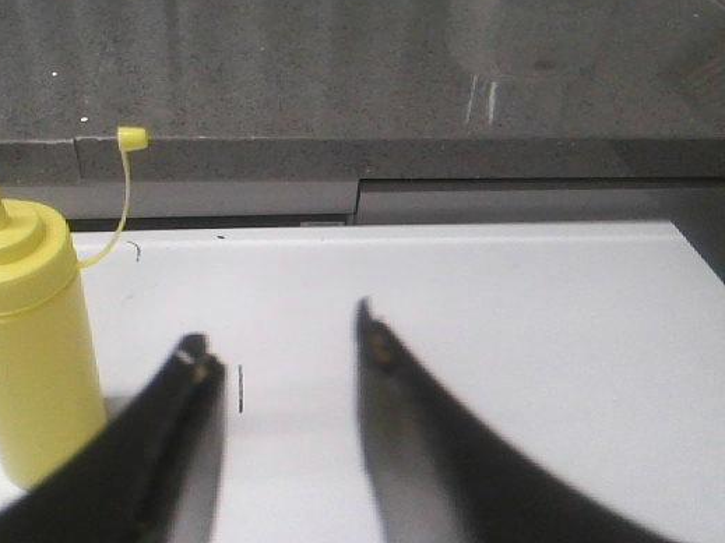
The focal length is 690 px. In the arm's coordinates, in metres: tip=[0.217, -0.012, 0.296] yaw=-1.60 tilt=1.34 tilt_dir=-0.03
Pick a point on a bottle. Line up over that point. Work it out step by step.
Bottle: at (6, 264)
Going straight down, the gripper lands: below the image
Offset right in the image: about -0.123 m
Offset up in the image: about 0.155 m
Image right, in the arm's axes = (cos(yaw), sin(yaw)) = (cos(-1.60), sin(-1.60)) = (-0.029, -1.000)
Image up, in the arm's axes = (-sin(yaw), cos(yaw)) = (1.000, -0.029)
Move = offset right * image right + offset up * image up = -0.123 * (-0.029, -1.000) + 0.155 * (1.000, -0.029) = (0.159, 0.119) m
New position = tip + move = (0.217, -0.012) + (0.159, 0.119) = (0.376, 0.107) m
Length of the move = sqrt(0.159^2 + 0.119^2) = 0.199 m
Lined up already (within 0.02 m)? 0.199 >= 0.02, so no
